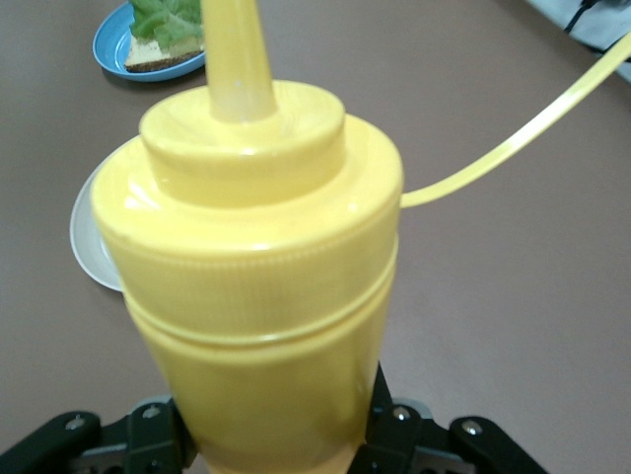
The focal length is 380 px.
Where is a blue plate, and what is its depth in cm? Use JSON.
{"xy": [112, 39], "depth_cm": 52.0}
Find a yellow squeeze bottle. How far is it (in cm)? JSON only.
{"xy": [246, 214], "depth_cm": 6.9}
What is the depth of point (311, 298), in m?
0.072
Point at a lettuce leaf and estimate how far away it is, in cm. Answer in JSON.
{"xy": [170, 22], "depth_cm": 49.2}
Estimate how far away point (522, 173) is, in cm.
34.9
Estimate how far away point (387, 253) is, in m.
0.084
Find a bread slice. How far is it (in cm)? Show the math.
Location: (145, 58)
Opposite edges: (128, 54), (189, 58)
Apparent size = √((189 - 128)² + (58 - 54)²) = 61 px
Actual size ≈ 8.2 cm
Depth = focal length × actual size / apparent size = 380 × 8.2 / 61 = 51.1 cm
